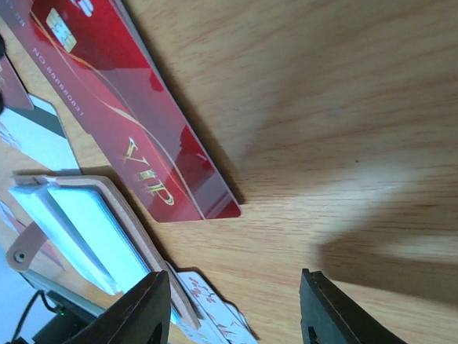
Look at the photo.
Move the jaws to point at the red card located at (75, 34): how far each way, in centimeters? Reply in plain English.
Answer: Move the gripper 4.9 cm left and 7.1 cm up.
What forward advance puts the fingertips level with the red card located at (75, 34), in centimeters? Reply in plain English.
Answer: It's 3.1 cm.
